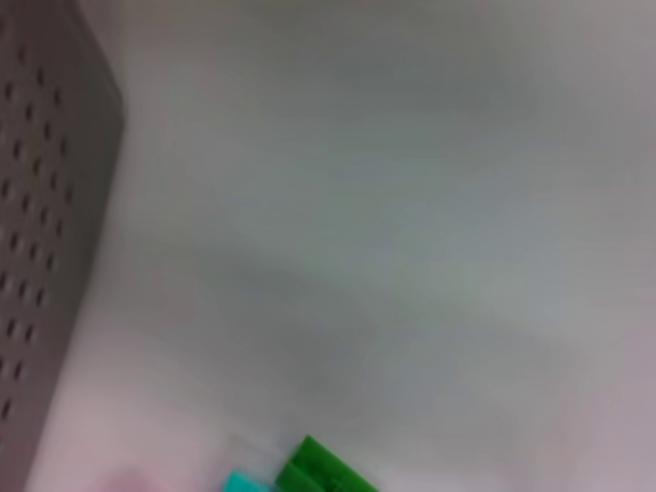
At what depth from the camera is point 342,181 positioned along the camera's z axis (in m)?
0.216

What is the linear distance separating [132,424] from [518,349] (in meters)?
0.125

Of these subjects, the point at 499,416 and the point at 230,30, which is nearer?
the point at 499,416

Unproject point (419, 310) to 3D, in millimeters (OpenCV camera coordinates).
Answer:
(32, 20, 205)

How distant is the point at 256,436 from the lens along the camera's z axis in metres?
0.197

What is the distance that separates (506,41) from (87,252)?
0.534 feet

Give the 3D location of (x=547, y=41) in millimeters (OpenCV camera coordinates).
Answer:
(82, -76, 228)

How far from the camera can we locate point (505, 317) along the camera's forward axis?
0.668 ft

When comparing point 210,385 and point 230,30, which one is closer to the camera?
point 210,385

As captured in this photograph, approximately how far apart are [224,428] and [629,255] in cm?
14.3

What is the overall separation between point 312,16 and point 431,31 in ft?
0.144

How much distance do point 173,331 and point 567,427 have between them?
0.420 feet

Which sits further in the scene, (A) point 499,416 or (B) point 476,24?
(B) point 476,24

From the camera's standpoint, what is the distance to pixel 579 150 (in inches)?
8.55

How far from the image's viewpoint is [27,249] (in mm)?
160

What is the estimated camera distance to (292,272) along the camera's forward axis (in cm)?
20.9

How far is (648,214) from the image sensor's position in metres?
0.211

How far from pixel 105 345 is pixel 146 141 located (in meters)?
0.072

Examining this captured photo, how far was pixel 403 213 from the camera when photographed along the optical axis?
0.213 meters

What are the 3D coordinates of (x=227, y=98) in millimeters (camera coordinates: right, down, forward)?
(-34, -54, 225)

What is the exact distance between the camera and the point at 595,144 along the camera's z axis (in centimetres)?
21.7
